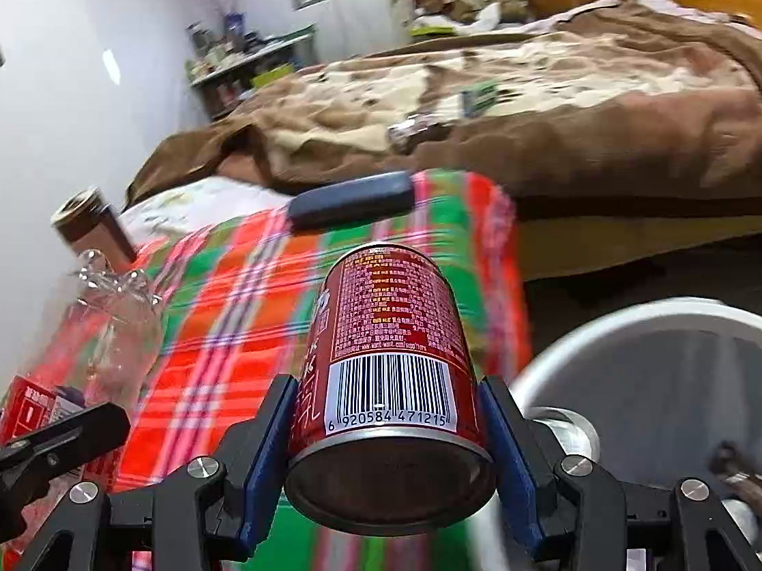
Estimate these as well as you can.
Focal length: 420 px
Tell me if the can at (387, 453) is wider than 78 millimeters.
Nope
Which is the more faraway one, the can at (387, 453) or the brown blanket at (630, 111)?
The brown blanket is deeper.
